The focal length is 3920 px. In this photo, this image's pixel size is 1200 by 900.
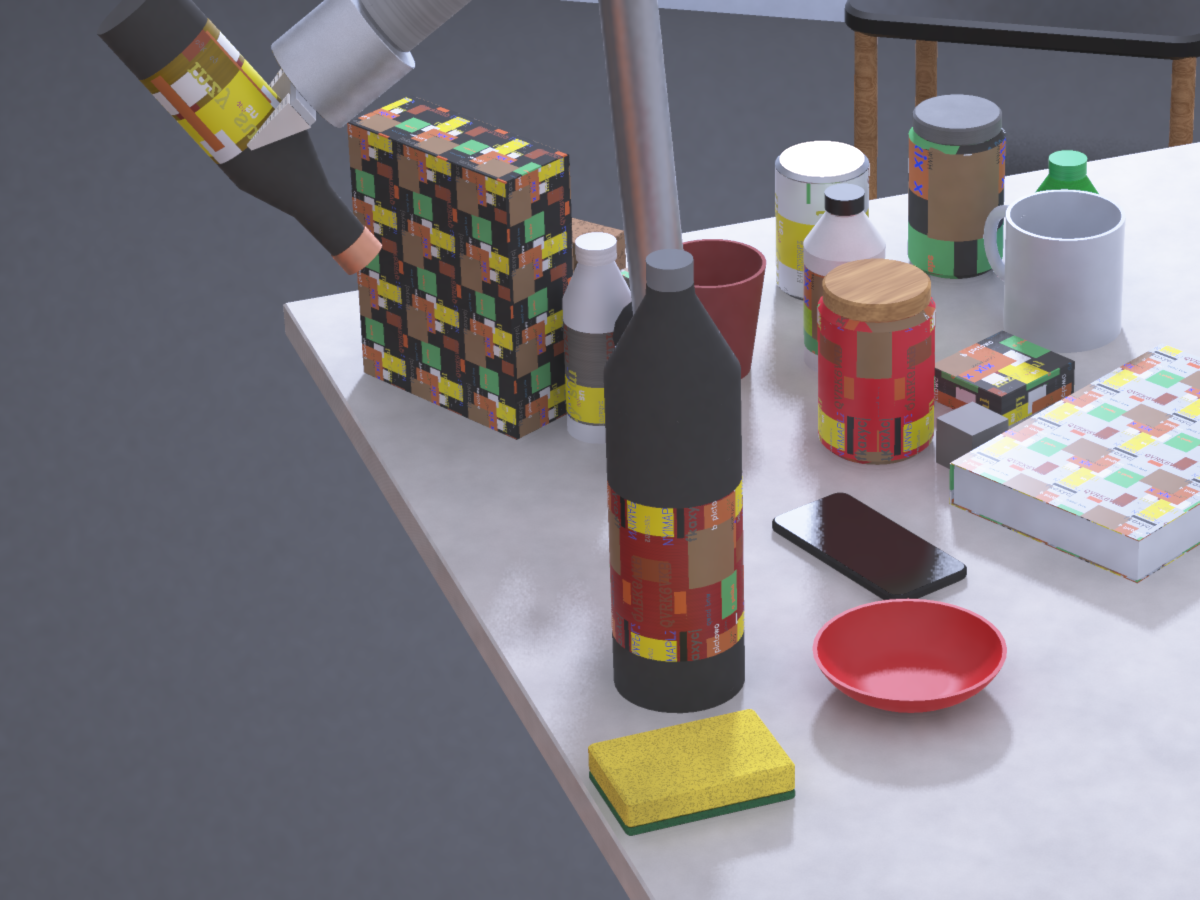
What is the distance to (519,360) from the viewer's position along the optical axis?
2.89m

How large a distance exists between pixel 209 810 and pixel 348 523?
598mm

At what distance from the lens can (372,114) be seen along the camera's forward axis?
292.8cm

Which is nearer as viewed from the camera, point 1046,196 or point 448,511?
point 448,511

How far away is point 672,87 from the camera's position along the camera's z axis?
562.1 cm

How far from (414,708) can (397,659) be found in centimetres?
10.3

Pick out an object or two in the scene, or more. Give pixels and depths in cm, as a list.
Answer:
- sponge [691,772]: 247.0 cm
- phone [869,548]: 274.4 cm

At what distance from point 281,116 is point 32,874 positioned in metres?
1.60

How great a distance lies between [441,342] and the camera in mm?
2936

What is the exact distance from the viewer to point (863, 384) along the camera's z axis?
2830mm

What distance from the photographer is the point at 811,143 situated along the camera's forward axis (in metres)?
3.10

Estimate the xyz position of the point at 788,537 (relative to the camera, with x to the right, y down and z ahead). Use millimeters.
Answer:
(133, 62, 2770)

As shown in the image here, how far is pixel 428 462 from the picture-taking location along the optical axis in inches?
113.80

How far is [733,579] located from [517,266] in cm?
39.9

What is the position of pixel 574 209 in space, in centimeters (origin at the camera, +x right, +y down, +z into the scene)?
(-3.4, -32.4, 527.1)

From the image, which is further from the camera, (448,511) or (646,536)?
(448,511)

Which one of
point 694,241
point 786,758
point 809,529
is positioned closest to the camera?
point 786,758

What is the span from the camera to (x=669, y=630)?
254.9 centimetres
